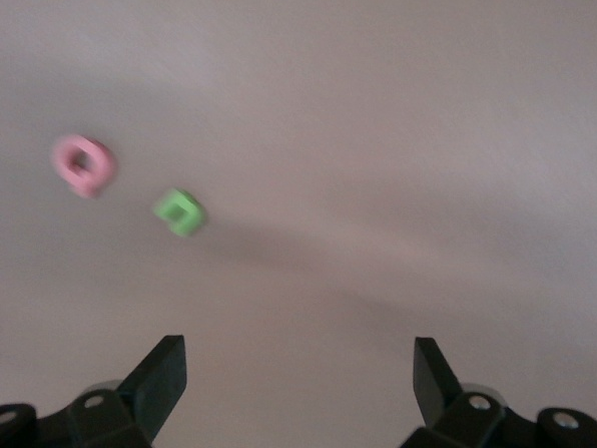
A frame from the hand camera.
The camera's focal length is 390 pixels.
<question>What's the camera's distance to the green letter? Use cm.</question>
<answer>Depth: 26.7 centimetres.</answer>
